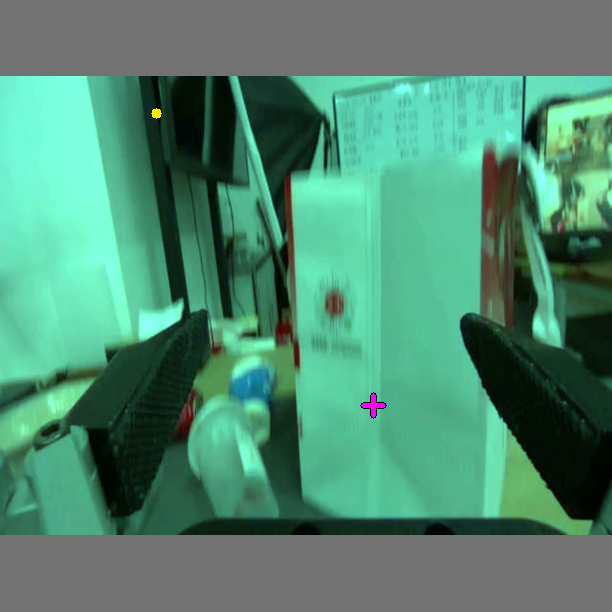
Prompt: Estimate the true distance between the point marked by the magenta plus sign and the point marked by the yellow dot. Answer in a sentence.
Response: As the crow flies, the point marked by the magenta plus sign to the point marked by the yellow dot is 88.7 centimetres.

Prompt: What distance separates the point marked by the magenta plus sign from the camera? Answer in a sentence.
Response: In this image, the depth of the point marked by the magenta plus sign is roughly 29.2 centimetres.

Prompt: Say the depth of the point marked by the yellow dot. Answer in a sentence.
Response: In this image, the depth of the point marked by the yellow dot is roughly 86.2 centimetres.

